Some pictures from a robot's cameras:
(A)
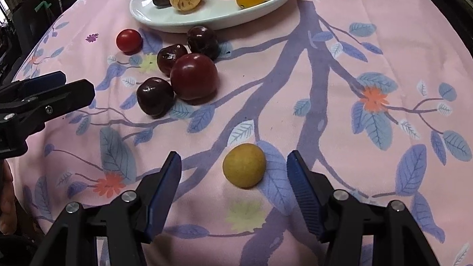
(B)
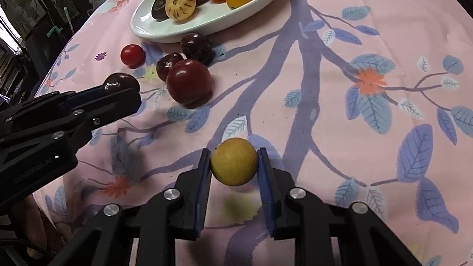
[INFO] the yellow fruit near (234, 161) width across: 2.5 cm
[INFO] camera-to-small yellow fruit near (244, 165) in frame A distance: 12.0 cm
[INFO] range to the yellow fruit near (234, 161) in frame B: 10.6 cm
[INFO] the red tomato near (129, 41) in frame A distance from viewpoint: 22.0 cm
